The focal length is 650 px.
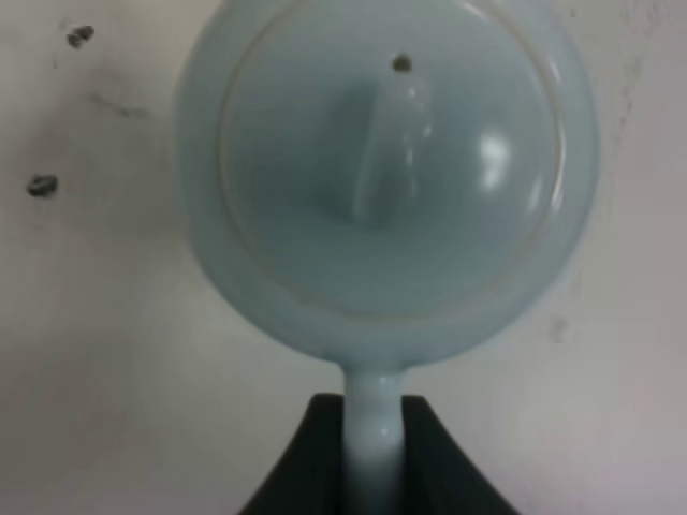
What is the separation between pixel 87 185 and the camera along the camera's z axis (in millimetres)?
279

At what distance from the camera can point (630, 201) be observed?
11.98 inches

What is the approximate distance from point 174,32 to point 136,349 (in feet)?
0.46

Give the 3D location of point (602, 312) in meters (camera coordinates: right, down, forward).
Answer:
(0.116, 0.026, 0.295)

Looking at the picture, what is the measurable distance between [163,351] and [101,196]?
7.1 cm

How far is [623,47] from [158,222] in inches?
9.20

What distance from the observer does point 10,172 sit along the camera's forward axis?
0.28 m

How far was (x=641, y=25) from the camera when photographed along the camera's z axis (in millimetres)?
321

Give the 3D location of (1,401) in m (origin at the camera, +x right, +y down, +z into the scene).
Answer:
(-0.136, 0.059, 0.263)

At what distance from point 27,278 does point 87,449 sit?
0.07m

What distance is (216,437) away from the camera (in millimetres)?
268

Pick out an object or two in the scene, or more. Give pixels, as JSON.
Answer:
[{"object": "handle", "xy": [373, 435]}]

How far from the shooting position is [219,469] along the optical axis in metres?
0.27

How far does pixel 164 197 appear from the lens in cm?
28.3

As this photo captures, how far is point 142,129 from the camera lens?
0.29m
